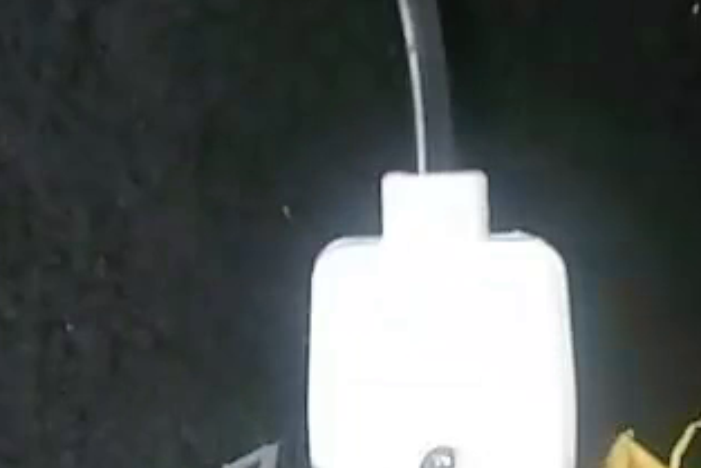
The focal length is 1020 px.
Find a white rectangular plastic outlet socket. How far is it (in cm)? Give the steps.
Pixel: (442, 328)
Edge pixels: (310, 422), (574, 422)
Size in the image = 574 - 310 = 264 px
True size ≈ 3.0 cm
Depth = focal length * true size / size in the image = 1020 * 3.0 / 264 = 11.6 cm
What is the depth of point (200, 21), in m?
0.130
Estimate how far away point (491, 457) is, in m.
0.115
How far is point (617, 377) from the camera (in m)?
0.140
